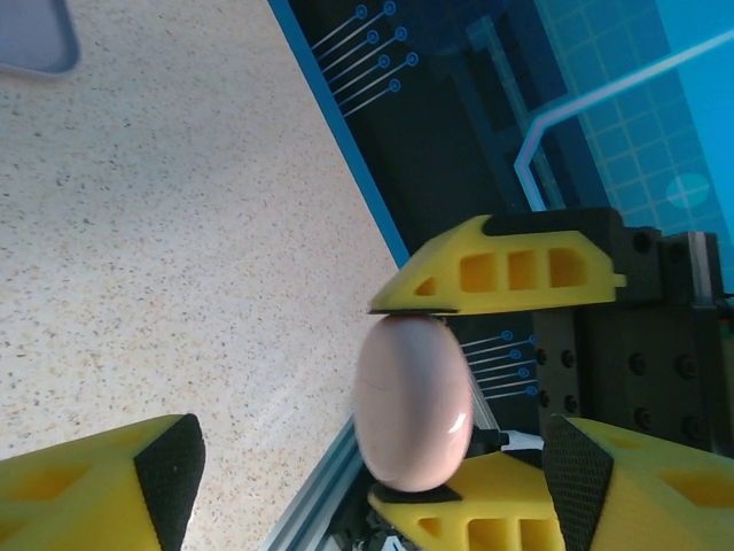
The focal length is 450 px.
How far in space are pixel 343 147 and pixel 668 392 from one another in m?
0.602

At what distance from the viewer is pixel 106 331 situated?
0.314 metres

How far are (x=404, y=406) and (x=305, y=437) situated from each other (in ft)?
1.162

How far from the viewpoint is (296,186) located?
0.537m

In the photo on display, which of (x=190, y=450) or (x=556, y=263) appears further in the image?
(x=556, y=263)

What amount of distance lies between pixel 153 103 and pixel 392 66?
35.8 centimetres

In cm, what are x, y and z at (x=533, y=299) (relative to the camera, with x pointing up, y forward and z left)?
(-0.6, 11.8, -4.4)

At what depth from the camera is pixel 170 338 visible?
1.154 ft

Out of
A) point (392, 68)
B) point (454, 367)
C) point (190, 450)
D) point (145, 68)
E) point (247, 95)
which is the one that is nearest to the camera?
point (190, 450)

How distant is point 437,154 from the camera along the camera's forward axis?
659 millimetres

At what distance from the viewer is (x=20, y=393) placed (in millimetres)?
265

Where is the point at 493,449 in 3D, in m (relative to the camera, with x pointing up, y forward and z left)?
(-0.163, 0.416, -0.119)

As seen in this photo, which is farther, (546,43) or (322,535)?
(546,43)

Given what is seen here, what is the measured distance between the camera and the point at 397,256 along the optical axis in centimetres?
70.4

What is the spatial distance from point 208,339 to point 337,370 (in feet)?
0.552

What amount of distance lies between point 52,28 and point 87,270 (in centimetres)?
19.4

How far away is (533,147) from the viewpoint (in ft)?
1.970

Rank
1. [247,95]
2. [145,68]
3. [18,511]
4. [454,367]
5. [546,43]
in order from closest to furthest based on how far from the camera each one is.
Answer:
1. [18,511]
2. [454,367]
3. [145,68]
4. [247,95]
5. [546,43]

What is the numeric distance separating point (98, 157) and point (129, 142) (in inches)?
1.33

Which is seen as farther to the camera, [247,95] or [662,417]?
[247,95]

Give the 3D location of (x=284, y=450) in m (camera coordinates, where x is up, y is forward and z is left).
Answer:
(-0.161, 0.409, 0.075)

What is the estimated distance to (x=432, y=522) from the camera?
0.377 feet

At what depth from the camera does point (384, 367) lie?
118mm
